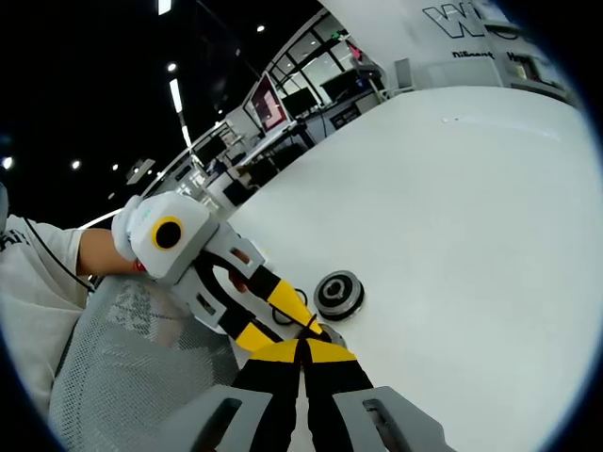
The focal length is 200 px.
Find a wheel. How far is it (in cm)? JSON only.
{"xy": [339, 295], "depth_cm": 15.3}
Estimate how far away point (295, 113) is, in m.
2.288
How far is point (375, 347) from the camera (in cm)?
12.4
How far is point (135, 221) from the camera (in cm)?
11.6
